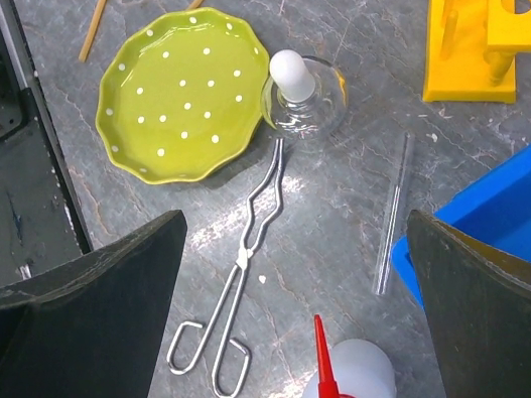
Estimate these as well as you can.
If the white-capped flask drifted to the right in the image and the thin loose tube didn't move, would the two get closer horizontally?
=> Yes
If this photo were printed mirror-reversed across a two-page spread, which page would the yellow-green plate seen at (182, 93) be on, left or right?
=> Right
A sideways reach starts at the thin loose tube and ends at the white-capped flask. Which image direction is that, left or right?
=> Left
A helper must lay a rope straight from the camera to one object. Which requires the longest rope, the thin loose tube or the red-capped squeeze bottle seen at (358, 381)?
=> The thin loose tube
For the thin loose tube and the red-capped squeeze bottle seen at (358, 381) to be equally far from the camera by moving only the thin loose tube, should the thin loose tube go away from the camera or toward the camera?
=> Toward the camera
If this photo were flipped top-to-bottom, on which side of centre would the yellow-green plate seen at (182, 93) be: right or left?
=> Left
